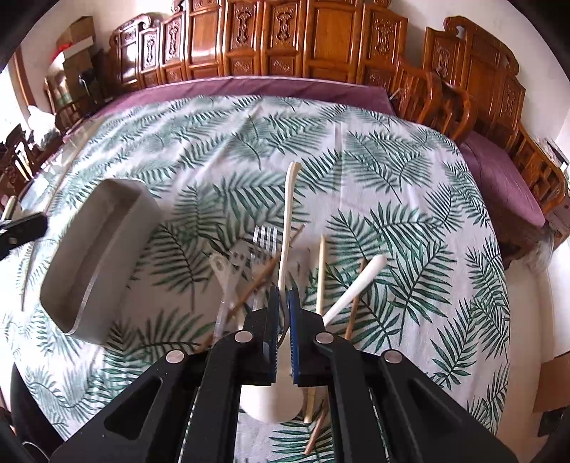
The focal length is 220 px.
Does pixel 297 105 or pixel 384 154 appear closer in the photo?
pixel 384 154

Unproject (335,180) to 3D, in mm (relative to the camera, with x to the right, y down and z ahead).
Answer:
(72, -83, 293)

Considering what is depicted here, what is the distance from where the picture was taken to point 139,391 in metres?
0.046

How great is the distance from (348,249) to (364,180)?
0.122m

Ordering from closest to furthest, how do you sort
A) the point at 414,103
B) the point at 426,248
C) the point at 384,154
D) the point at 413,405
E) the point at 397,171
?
the point at 413,405 → the point at 426,248 → the point at 397,171 → the point at 384,154 → the point at 414,103

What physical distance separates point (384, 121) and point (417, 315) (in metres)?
0.407

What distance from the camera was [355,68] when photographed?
772 mm

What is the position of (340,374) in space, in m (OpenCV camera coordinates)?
(0.019, 0.044, 0.061)

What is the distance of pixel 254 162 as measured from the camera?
12.38 inches

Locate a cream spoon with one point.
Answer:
(287, 228)

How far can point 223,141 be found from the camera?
350 millimetres

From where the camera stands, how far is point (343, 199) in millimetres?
275

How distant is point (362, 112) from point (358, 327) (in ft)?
1.491

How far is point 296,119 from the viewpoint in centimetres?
39.0

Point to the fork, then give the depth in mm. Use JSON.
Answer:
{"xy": [264, 237], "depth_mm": 245}

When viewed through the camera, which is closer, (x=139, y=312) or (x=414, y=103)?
(x=139, y=312)

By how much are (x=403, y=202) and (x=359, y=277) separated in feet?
0.495

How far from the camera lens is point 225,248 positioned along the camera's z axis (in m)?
0.238

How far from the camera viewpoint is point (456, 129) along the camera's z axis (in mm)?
436
